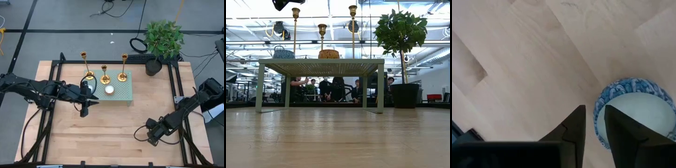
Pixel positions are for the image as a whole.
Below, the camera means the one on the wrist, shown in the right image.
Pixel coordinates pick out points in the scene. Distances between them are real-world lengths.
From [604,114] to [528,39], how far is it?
0.10 m

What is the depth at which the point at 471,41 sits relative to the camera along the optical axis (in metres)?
0.16

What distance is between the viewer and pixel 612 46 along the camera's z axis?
12.4 centimetres

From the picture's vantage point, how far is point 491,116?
18.8 centimetres

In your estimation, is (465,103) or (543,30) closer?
(543,30)

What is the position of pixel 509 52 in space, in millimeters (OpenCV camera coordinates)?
(-53, -31, 153)

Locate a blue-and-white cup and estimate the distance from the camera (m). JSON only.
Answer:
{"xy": [640, 112], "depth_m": 0.101}

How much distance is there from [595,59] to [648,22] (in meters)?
0.05

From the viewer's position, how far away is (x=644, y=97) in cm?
9.9

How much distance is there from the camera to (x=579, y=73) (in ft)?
0.46

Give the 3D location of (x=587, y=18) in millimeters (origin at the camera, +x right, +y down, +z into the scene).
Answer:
(20, -54, 123)

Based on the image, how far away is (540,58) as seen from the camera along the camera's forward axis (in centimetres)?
14.6

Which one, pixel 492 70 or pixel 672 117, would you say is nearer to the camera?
pixel 672 117

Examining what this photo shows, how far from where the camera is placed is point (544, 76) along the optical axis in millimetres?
151

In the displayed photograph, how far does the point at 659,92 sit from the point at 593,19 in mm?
75

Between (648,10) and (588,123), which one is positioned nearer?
(648,10)

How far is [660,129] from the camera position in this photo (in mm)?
98

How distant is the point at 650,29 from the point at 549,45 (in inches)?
3.36
